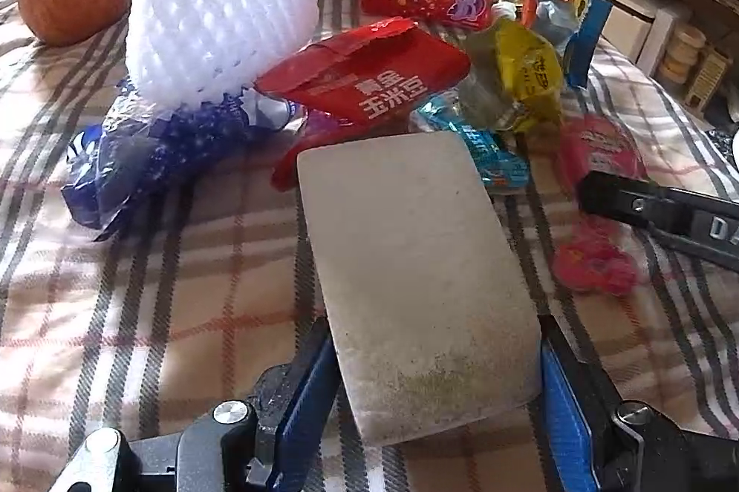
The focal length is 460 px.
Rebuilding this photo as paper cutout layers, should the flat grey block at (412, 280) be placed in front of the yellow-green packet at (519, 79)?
Yes.
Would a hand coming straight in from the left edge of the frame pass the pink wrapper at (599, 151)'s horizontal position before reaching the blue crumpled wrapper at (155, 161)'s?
No.
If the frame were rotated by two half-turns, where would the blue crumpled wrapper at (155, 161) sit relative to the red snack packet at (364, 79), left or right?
Left.
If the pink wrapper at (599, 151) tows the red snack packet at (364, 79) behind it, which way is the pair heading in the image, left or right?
Right.
